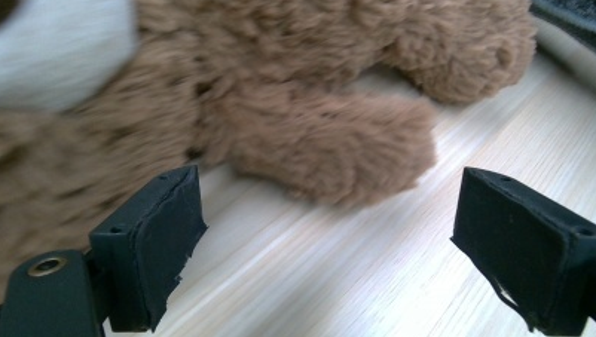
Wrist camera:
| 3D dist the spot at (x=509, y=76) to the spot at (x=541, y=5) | 0.068 meters |
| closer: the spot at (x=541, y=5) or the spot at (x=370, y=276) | the spot at (x=370, y=276) |
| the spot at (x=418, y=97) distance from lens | 0.208 meters |
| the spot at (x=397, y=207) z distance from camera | 0.165 meters |
